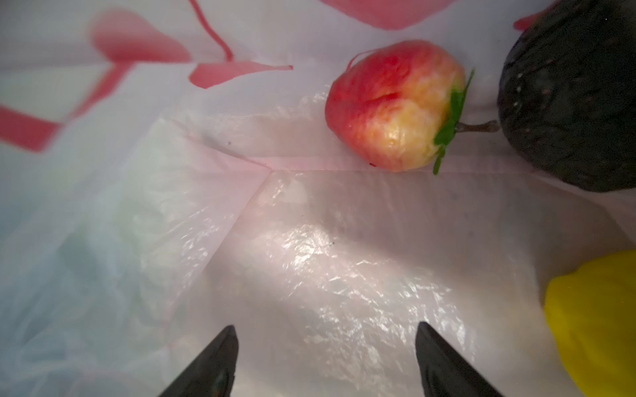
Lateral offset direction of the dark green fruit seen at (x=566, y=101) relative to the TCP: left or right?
Right.

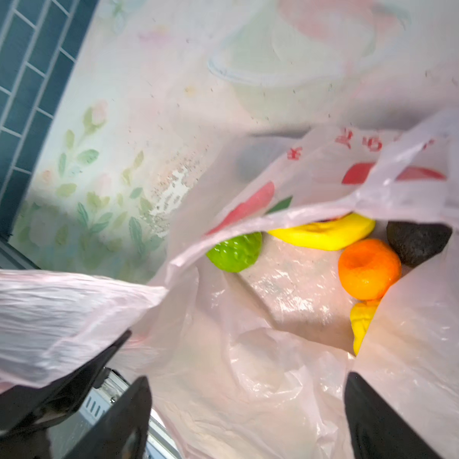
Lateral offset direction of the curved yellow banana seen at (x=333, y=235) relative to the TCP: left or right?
Right.

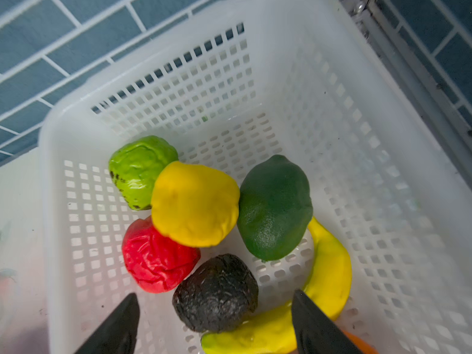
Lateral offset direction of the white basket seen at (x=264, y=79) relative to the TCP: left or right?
Right.

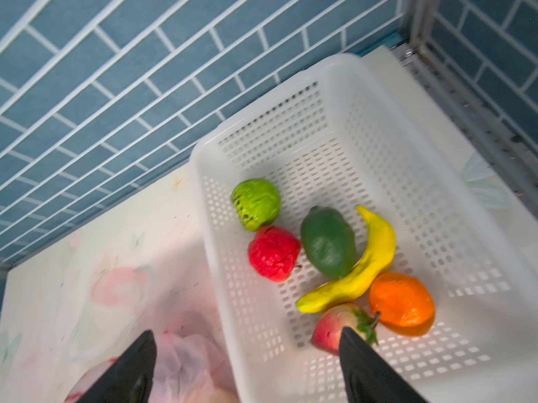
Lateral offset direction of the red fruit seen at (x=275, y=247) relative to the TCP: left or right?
Right.

